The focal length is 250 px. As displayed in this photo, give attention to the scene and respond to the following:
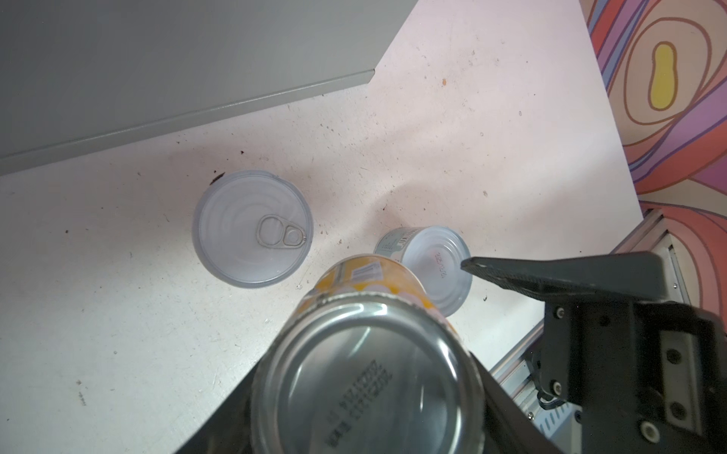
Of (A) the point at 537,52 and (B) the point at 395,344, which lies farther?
(A) the point at 537,52

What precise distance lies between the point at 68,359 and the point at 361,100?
30.8cm

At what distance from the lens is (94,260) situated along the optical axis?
7.36 inches

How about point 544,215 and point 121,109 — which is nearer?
point 121,109

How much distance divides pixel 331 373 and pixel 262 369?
0.061ft

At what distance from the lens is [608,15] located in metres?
0.427

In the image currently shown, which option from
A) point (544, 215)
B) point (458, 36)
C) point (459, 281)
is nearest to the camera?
point (459, 281)

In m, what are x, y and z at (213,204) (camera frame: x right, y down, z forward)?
(-0.098, -0.011, 0.163)

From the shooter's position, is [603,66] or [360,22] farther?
[603,66]

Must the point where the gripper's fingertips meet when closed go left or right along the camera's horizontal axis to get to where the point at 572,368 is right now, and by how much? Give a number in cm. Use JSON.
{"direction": "right", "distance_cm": 11.7}

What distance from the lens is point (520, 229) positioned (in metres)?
0.341

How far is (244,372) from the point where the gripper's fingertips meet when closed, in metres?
0.177

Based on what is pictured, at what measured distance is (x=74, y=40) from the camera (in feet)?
0.356

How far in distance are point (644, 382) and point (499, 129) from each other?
28.6 cm

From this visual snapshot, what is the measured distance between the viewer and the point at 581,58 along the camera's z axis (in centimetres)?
40.1

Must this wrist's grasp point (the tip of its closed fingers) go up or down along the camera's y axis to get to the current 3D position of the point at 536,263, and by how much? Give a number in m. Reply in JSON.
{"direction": "up", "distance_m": 0.032}

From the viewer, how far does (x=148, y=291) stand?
0.647ft

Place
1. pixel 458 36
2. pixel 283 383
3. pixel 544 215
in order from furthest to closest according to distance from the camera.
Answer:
pixel 544 215
pixel 458 36
pixel 283 383

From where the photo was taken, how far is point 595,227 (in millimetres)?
398

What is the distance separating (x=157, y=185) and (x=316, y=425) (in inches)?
8.62

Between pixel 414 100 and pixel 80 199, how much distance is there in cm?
30.5

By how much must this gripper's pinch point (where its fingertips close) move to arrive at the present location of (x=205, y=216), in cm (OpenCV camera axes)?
(-10.2, -5.4, 6.7)

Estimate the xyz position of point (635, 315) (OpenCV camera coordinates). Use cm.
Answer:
(13.6, 4.4, 12.8)

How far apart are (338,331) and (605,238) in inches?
20.40

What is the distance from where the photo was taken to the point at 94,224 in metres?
0.187

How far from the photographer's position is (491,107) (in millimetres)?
330

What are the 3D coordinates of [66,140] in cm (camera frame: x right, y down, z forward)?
(-20.0, -5.1, 16.9)
